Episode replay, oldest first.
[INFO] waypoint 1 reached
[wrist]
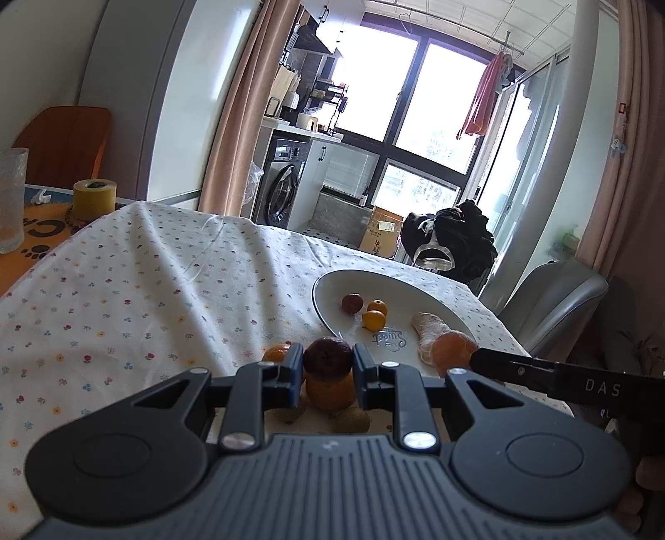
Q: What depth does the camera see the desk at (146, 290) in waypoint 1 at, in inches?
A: approx. 11.5 inches
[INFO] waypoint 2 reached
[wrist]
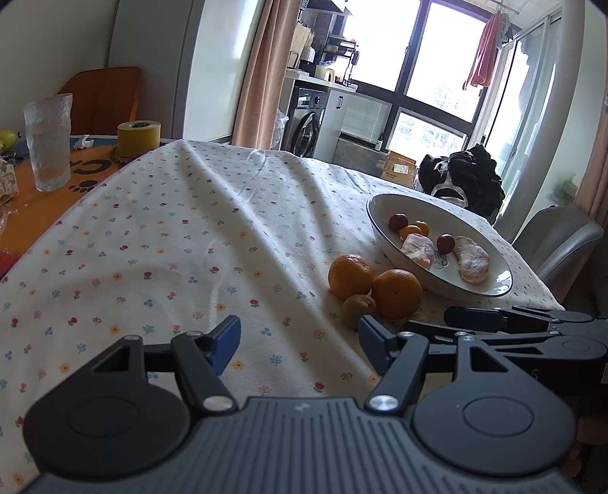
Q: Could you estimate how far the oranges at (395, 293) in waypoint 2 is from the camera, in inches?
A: approx. 8.5 inches
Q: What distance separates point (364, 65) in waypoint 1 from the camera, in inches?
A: approx. 98.1 inches
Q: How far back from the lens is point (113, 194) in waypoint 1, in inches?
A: approx. 15.9 inches
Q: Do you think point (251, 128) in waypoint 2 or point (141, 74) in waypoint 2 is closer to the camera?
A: point (141, 74) in waypoint 2
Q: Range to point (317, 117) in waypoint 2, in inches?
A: approx. 76.5 inches
